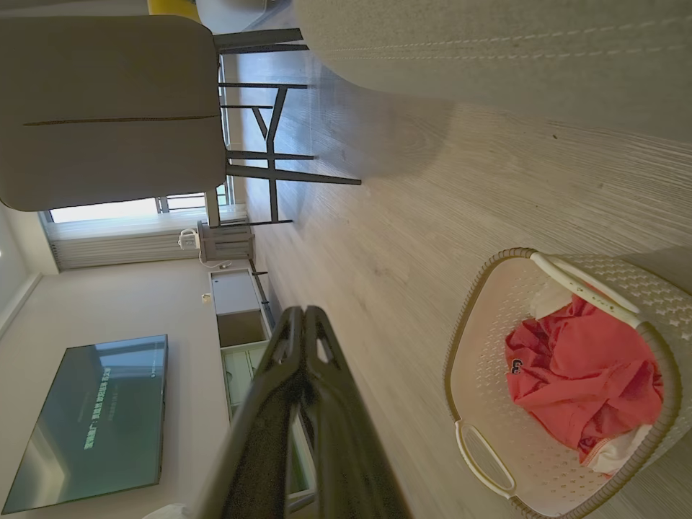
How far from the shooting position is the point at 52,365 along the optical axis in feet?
7.11

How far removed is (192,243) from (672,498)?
11.489ft

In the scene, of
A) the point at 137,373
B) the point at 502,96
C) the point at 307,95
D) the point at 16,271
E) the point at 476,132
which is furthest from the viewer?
the point at 16,271

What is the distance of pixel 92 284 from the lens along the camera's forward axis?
2.99 m

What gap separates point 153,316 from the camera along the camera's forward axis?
2.63 metres

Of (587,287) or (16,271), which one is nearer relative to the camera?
(587,287)

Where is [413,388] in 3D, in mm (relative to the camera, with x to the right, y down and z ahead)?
(172, 338, 950)

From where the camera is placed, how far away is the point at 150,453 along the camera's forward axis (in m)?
1.64

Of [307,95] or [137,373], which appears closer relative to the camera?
[307,95]

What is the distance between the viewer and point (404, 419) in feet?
3.30

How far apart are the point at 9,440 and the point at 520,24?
2.77m

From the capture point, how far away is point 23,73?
2.016ft

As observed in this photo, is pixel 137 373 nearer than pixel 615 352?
No

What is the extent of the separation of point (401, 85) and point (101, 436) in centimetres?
221.6

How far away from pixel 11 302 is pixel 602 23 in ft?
13.21

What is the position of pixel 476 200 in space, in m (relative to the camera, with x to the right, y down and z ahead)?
(0.231, -0.109, 0.664)

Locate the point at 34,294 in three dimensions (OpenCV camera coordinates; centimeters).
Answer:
(-284.4, 32.4, 281.8)

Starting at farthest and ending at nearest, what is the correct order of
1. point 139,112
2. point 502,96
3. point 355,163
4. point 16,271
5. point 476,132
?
1. point 16,271
2. point 355,163
3. point 139,112
4. point 476,132
5. point 502,96

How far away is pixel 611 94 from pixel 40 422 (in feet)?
8.52

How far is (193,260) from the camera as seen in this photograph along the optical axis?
335.6 centimetres

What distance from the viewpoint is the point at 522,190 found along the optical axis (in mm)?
575

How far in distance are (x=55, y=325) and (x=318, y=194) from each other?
255.6cm

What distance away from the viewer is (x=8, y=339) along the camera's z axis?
2.34 metres
